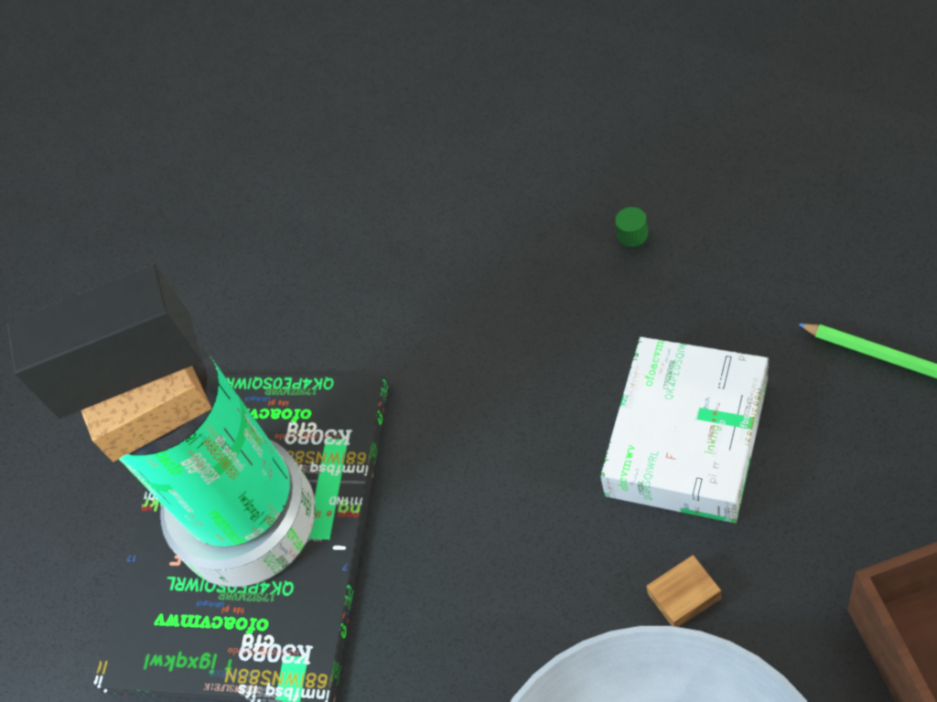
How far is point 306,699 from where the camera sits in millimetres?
663

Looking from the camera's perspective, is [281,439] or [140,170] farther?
[140,170]

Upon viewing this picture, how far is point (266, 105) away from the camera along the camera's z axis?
92.4 cm

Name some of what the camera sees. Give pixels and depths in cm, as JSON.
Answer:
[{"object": "cap", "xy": [631, 227], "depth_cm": 78.0}, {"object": "block", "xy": [683, 591], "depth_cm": 65.2}]

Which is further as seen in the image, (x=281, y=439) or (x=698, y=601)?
(x=281, y=439)

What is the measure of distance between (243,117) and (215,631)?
1.336 ft

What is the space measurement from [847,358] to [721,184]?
15.4 centimetres

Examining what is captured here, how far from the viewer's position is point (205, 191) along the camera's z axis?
2.919 ft

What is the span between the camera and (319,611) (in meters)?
0.689

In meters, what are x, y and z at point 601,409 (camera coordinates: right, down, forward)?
(0.080, 0.035, 0.734)

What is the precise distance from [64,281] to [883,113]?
1.893 ft

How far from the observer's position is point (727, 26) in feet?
2.880

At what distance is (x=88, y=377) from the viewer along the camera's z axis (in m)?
0.551

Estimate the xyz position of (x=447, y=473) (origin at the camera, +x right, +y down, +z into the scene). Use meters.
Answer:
(-0.012, 0.074, 0.730)

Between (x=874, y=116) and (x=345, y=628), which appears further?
(x=874, y=116)

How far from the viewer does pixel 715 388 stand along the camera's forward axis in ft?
2.278

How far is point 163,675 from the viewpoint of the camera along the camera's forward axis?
68.7 cm

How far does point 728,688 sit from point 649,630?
0.161 ft
